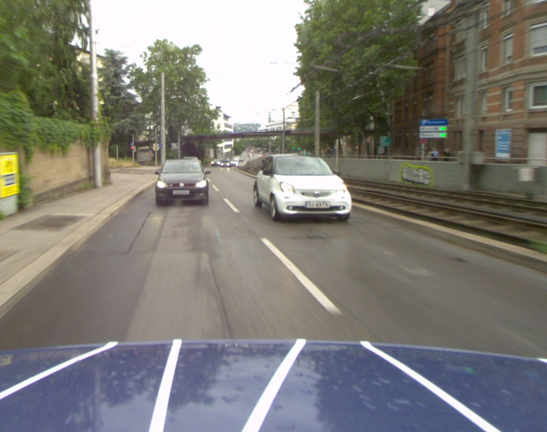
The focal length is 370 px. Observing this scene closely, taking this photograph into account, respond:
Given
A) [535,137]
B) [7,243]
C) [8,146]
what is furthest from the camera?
[535,137]

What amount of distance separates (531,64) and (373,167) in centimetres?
1191

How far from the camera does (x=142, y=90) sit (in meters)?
61.6

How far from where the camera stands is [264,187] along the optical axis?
9.73 metres

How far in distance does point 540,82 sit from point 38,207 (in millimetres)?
30516

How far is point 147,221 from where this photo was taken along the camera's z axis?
8.78 metres

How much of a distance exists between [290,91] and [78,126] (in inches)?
541

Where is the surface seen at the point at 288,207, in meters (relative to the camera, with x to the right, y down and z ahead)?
(0.23, -0.24, 9.59)

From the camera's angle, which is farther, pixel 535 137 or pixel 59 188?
pixel 535 137

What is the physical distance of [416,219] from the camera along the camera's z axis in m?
9.99

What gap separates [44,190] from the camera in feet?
32.0

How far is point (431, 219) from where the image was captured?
11219 mm

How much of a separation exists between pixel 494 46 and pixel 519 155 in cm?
890

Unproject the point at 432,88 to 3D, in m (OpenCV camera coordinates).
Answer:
(16.15, -13.99, 43.41)

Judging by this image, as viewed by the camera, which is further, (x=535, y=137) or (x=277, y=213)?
(x=535, y=137)

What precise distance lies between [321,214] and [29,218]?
724 cm

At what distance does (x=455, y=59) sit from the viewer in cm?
3712

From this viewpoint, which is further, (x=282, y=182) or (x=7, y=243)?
(x=282, y=182)

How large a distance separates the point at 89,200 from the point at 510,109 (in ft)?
99.1

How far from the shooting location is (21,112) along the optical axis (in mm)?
7480

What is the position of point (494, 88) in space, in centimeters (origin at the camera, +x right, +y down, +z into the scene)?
(1577, -985, 3151)

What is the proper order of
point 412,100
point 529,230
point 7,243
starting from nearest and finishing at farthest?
1. point 7,243
2. point 529,230
3. point 412,100

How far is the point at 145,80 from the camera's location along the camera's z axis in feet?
184
